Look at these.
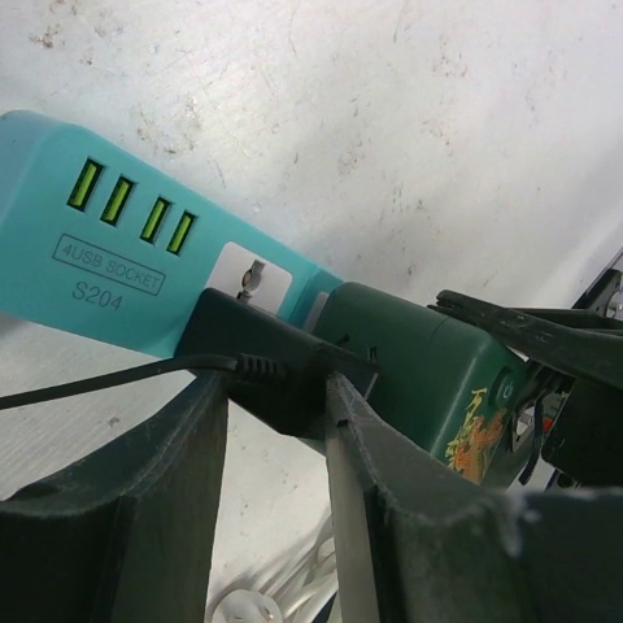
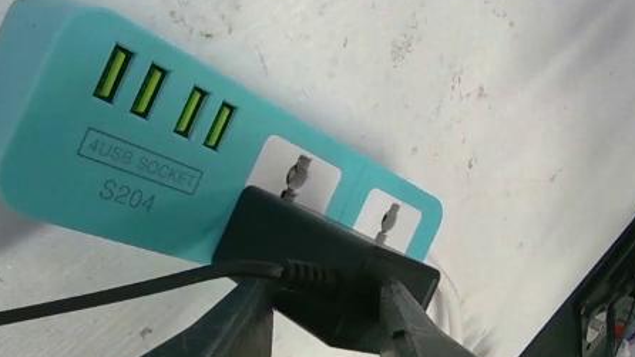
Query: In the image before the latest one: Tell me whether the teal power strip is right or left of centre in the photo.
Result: left
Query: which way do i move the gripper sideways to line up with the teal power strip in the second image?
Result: left
